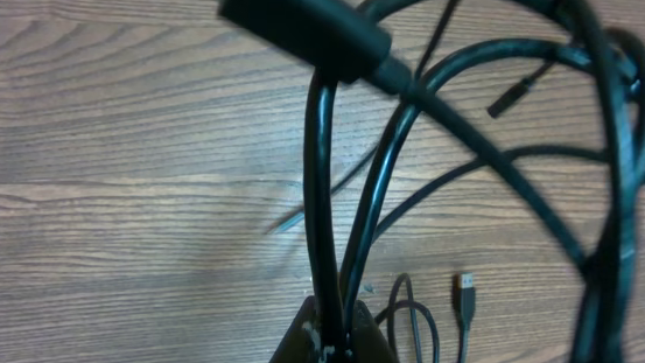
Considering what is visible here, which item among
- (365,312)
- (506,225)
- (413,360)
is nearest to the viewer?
(365,312)

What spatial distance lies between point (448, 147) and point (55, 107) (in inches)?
12.30

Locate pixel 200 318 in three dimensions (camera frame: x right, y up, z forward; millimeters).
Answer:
(-91, -101, 285)

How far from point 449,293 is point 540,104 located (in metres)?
0.201

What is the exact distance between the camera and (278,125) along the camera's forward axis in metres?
0.311

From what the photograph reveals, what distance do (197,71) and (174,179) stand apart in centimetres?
8.7

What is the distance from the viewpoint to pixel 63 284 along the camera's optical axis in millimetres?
274

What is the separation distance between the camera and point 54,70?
290 millimetres

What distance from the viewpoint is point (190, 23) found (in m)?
0.310

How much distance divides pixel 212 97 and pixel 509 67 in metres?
0.272

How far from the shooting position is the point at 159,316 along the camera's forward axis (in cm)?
28.1

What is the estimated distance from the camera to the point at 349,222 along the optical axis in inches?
12.25

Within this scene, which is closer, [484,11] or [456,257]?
[456,257]

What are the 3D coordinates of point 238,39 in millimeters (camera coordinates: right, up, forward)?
(-68, 116, 314)

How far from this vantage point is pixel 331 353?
0.255 feet

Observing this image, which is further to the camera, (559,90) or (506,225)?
(559,90)

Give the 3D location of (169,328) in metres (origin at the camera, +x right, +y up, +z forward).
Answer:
(-0.111, -0.107, 0.281)

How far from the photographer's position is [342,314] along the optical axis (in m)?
0.081

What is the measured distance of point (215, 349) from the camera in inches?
11.19

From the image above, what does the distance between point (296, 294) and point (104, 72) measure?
224 millimetres

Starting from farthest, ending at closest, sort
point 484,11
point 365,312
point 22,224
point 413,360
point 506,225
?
point 484,11 → point 506,225 → point 413,360 → point 22,224 → point 365,312

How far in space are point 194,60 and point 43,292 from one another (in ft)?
0.655

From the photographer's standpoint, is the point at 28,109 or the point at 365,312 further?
the point at 28,109
